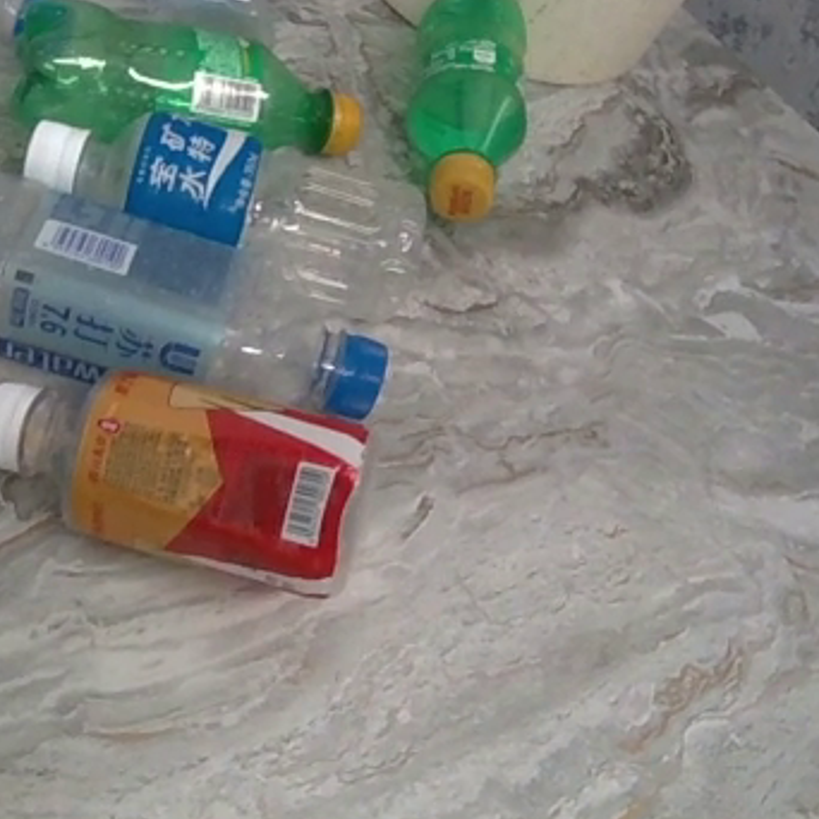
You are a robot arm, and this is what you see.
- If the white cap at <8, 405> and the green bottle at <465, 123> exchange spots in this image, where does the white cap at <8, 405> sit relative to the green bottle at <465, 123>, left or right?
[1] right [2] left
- [1] right
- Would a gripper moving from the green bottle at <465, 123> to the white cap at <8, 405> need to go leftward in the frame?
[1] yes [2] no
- [1] yes
